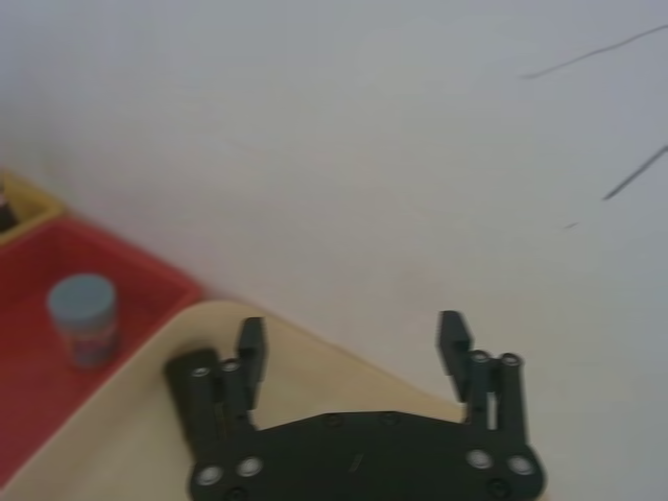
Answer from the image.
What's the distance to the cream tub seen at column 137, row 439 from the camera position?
34.2 cm
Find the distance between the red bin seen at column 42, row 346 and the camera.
37.8 cm
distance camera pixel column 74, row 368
37.0 cm
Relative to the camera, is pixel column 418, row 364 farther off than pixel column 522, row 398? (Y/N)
Y
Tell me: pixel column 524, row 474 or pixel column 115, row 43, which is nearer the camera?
pixel column 524, row 474
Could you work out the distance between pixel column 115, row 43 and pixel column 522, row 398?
36.3 cm
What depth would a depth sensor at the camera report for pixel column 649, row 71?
18.4 cm
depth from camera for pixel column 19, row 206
42.2 cm
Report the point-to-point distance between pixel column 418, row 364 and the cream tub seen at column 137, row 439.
24.8 cm
